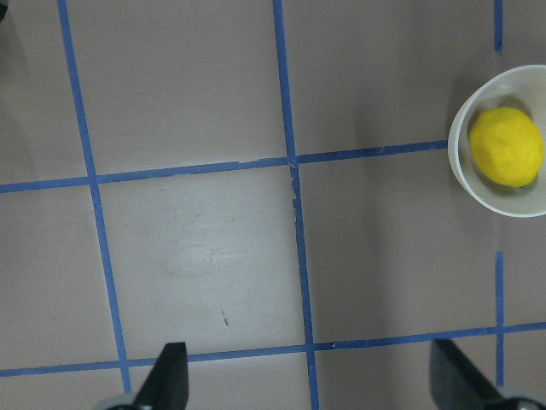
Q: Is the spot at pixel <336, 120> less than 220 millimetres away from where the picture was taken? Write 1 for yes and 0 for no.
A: 0
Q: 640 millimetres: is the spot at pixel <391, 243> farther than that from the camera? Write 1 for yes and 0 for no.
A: 0
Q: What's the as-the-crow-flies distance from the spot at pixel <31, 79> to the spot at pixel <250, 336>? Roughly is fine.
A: 405 millimetres
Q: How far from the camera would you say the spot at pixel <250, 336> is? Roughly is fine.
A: 505 millimetres
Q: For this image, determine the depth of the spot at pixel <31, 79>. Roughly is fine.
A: 455 millimetres
